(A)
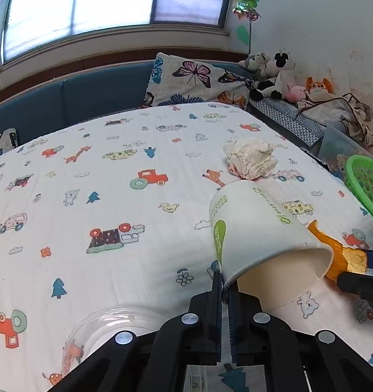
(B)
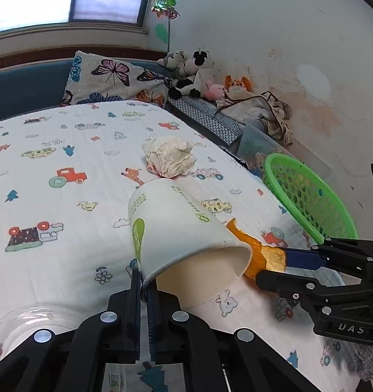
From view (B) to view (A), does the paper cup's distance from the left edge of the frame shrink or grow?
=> grow
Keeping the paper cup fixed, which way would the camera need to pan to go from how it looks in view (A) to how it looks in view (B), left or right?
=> right
